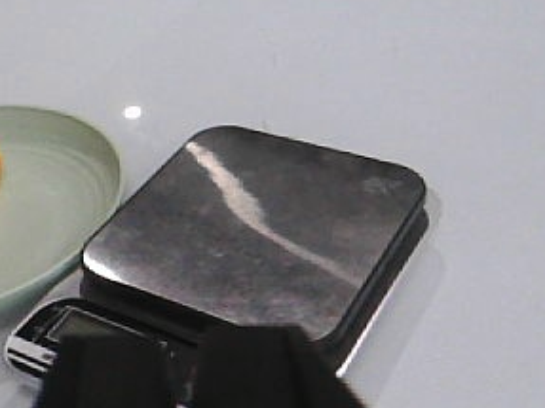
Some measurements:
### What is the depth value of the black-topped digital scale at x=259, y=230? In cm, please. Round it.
46 centimetres

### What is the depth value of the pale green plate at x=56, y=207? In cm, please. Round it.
53 centimetres

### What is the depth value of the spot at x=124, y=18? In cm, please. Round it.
75 centimetres

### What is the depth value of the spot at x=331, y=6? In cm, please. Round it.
74 centimetres

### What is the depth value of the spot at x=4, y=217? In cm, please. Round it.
53 centimetres

